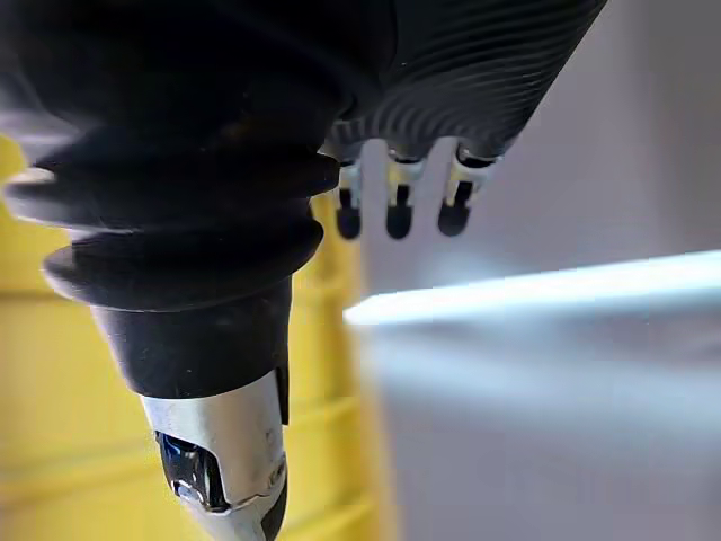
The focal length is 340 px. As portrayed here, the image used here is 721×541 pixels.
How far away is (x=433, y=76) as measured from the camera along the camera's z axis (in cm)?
7.1

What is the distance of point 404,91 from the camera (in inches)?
3.04

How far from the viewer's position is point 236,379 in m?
0.07

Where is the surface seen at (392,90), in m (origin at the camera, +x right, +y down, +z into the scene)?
(0.009, -0.043, 0.076)

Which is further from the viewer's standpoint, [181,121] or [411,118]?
[411,118]

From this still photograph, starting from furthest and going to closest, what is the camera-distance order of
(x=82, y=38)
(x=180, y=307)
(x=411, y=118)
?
(x=411, y=118) → (x=180, y=307) → (x=82, y=38)

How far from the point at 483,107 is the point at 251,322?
0.249 ft

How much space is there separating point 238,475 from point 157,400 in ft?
0.08

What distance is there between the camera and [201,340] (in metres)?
0.06

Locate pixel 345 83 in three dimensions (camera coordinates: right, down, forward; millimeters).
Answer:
(-1, -36, 63)

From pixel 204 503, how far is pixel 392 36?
9.9 cm

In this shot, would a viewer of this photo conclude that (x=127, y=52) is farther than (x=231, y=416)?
No

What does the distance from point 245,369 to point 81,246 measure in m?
0.03

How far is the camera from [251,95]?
50mm

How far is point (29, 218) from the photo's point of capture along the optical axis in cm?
5.1

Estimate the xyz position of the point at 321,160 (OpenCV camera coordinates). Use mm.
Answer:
(-6, -25, 69)

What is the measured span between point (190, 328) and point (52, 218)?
25 millimetres

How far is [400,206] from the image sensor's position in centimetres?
17.6

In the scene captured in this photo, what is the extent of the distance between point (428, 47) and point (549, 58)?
0.03 meters

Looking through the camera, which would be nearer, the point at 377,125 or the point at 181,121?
the point at 181,121

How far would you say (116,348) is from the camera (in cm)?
6.3

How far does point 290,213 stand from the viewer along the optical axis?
0.205ft

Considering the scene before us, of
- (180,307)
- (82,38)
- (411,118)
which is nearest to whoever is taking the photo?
(82,38)
